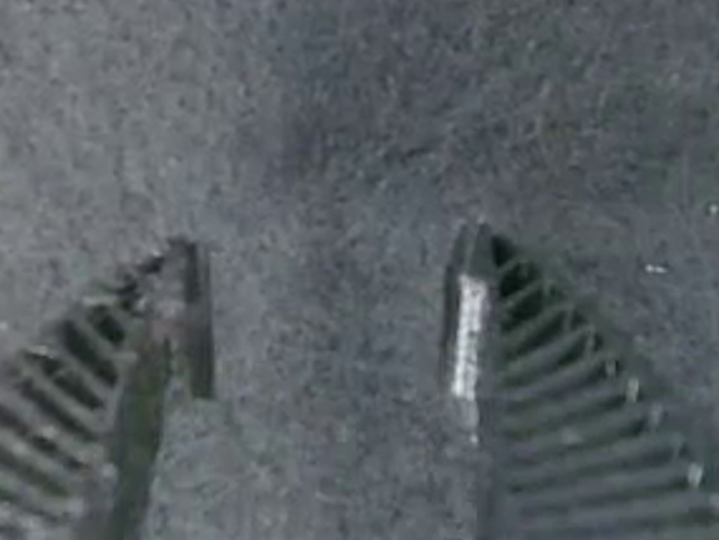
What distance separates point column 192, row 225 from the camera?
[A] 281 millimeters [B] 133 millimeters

[B]

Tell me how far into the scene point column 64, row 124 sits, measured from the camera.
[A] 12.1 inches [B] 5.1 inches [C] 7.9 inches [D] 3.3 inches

[B]

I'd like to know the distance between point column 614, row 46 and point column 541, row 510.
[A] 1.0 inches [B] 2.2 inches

[B]

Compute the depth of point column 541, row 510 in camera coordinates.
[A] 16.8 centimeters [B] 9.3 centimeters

[B]

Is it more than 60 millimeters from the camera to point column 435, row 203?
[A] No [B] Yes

[B]

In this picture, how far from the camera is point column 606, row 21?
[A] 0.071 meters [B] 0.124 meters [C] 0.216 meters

[B]

